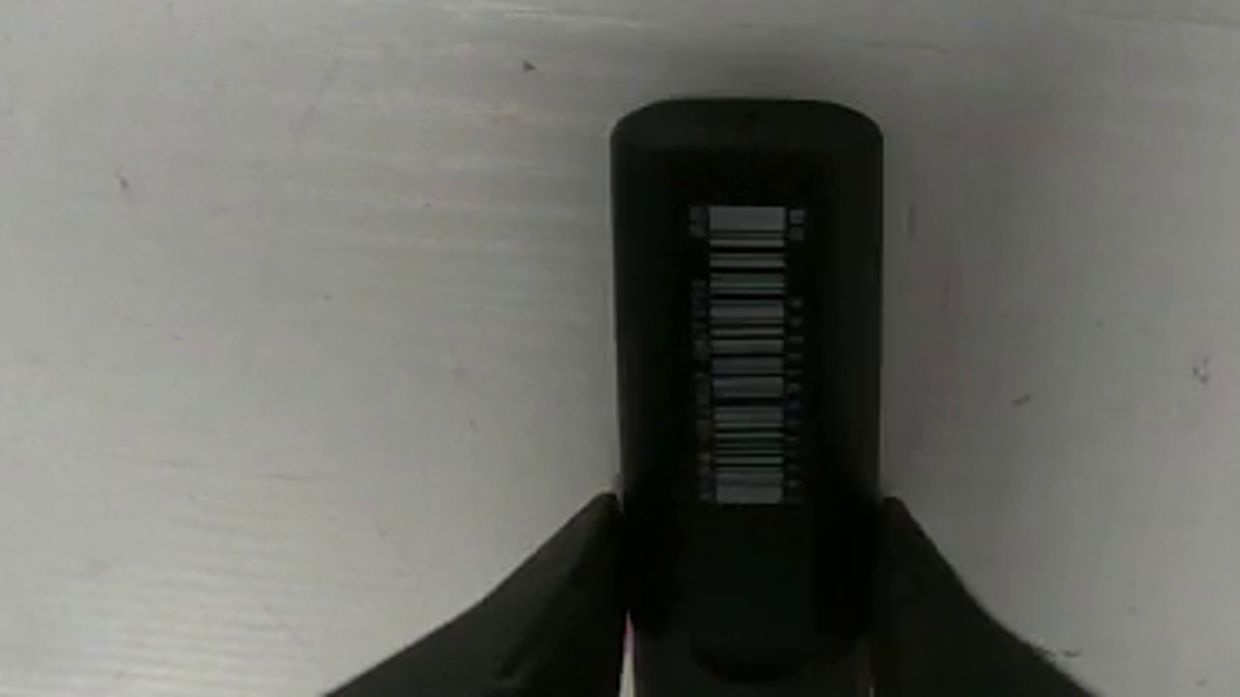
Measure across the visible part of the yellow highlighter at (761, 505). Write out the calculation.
Real size ≈ 2.5 cm
Edges: (624, 505), (874, 505)
Apparent size = 874 - 624 = 250 px
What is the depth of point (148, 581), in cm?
16.1
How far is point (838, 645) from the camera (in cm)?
13.8
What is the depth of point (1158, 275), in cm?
12.8
